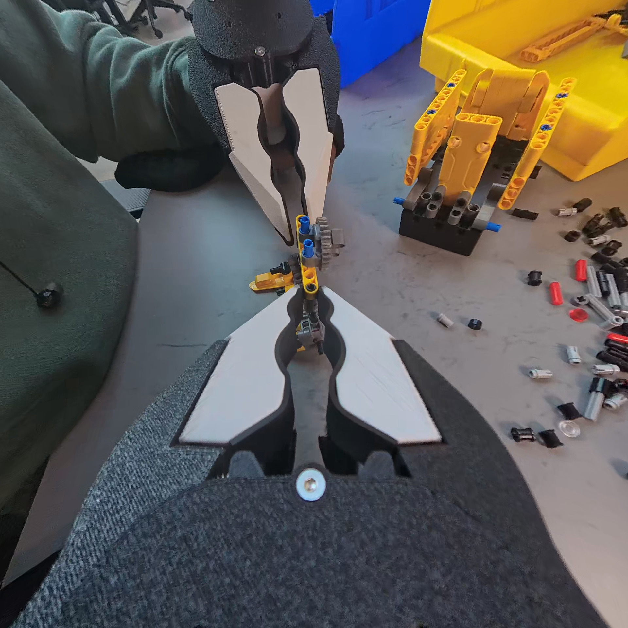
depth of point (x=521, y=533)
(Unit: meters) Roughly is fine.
0.05 meters
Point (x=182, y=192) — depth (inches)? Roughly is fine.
12 inches
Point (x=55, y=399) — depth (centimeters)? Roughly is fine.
18 centimeters
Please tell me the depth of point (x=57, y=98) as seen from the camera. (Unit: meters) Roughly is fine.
0.27 meters
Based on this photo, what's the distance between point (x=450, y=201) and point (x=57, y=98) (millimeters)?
391 millimeters
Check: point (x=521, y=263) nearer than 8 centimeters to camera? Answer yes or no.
no
